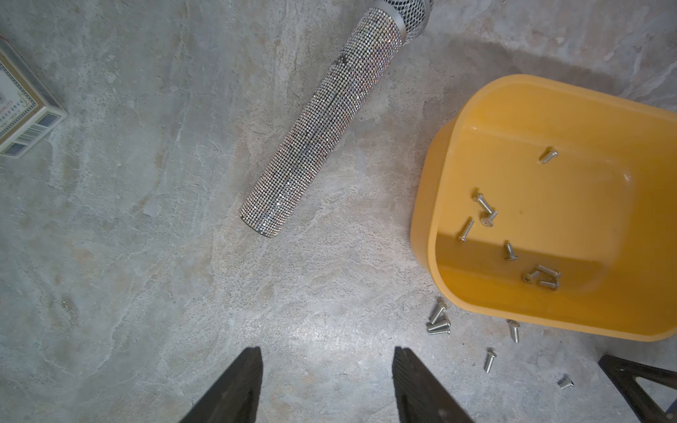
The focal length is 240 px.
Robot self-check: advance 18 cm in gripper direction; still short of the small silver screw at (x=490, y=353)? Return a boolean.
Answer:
false
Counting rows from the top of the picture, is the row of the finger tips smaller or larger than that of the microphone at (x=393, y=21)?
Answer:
The row number is larger for the finger tips.
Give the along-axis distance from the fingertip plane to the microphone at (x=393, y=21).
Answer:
Roughly 15.6 cm.
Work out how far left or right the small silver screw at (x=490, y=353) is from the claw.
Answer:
Maybe 17.2 cm to the right.
